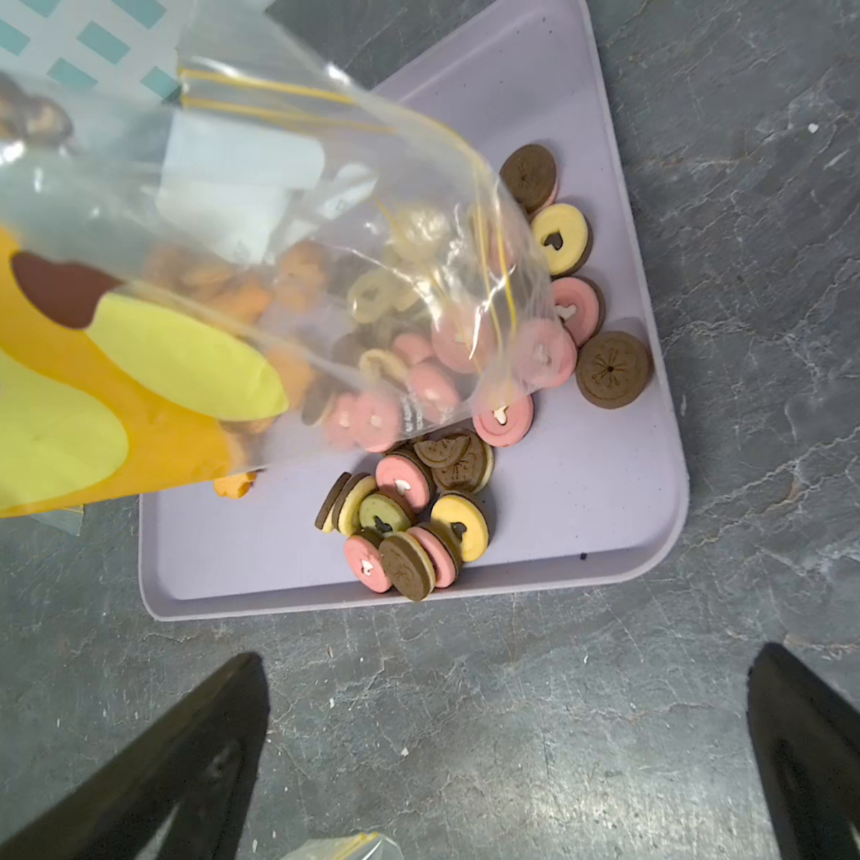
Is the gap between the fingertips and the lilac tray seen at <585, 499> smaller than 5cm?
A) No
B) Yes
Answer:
A
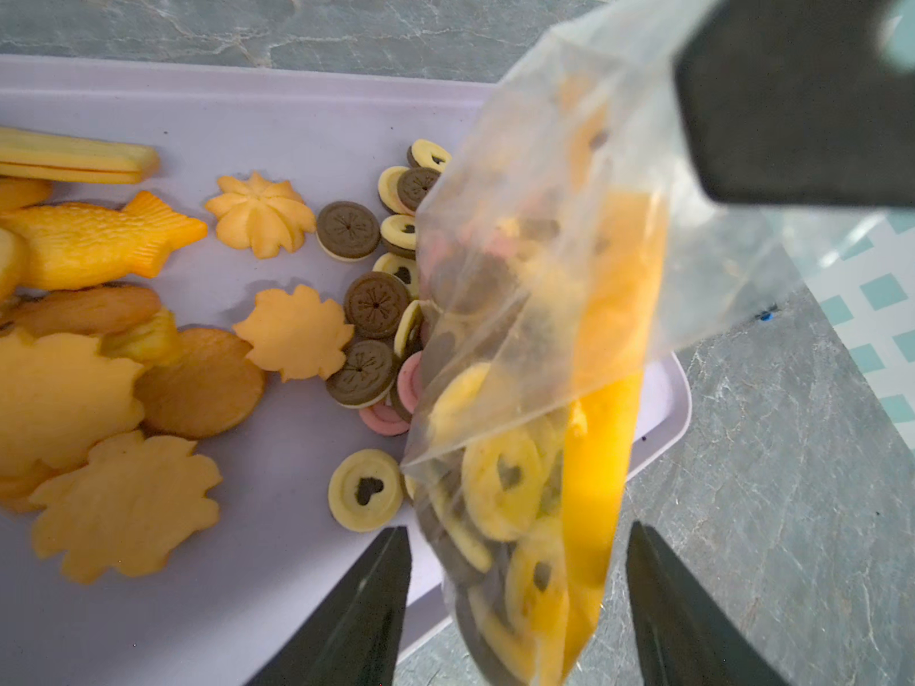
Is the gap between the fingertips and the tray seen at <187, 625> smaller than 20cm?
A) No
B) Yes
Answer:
B
